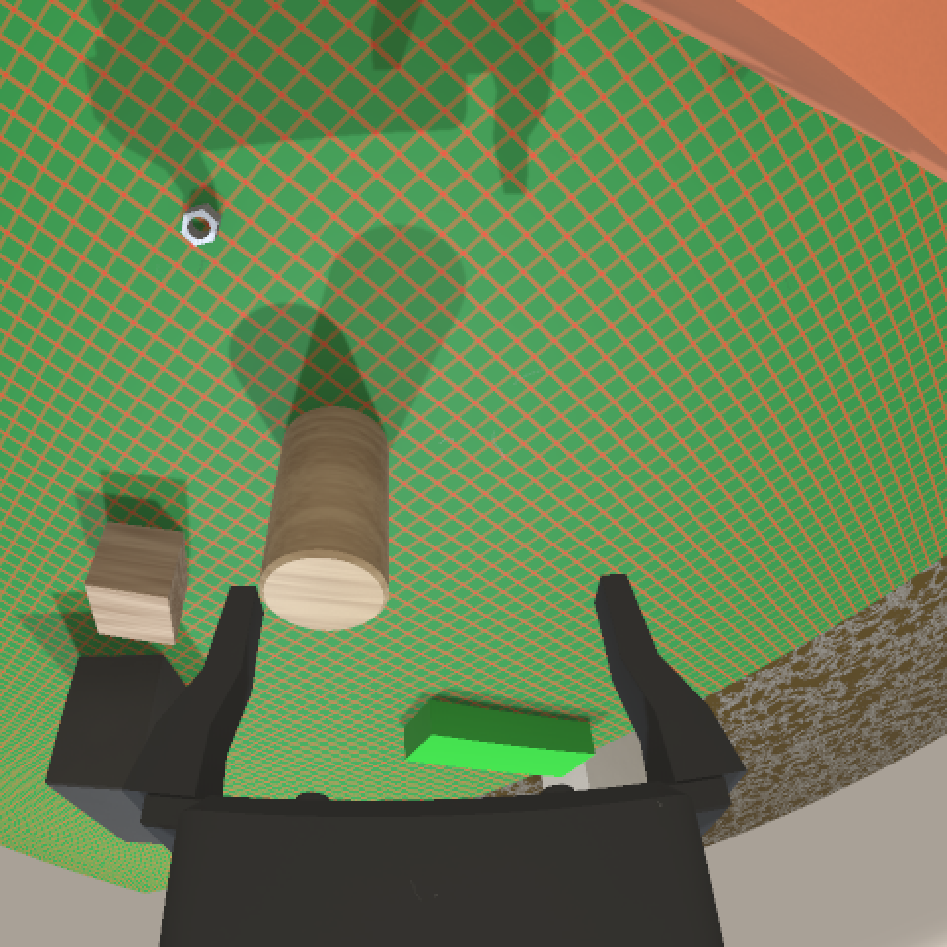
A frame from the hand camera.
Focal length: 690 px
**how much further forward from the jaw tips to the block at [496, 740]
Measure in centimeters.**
7.8 centimeters

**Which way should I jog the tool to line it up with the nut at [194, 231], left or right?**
left

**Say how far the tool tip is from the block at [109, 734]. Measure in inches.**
8.8 inches

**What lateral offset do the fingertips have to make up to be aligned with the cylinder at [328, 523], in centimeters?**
left by 2.6 centimeters

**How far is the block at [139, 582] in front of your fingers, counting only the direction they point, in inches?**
2.4 inches

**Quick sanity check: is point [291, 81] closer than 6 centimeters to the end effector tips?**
no

